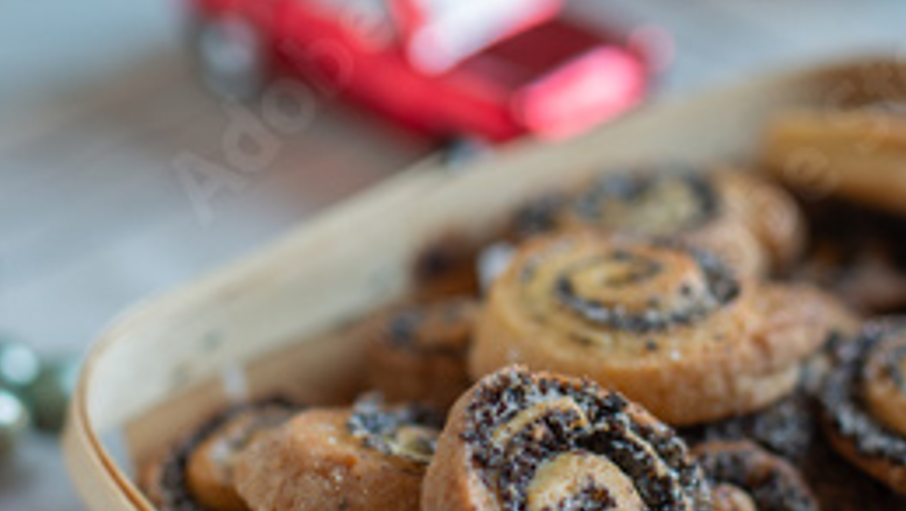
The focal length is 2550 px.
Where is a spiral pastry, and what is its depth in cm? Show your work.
Position in the image: (652, 323)
Opposite edges: (484, 302), (844, 327)
Span in pixels = √((844 - 484)² + (327 - 302)²) = 361 px
Actual span ≈ 5.5 cm
Distance = focal length · actual span / span in pixels = 2550 · 5.5 / 361 = 38.9 cm
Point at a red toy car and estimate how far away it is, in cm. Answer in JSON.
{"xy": [404, 15], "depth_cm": 54.5}
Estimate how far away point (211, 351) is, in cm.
41.4
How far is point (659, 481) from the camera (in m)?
0.358
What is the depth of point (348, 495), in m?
0.356
